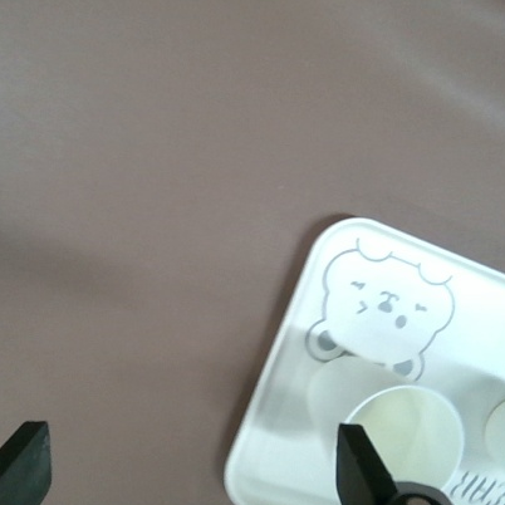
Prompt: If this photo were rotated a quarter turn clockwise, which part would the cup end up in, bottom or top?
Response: bottom

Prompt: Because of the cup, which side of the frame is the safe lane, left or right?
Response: left

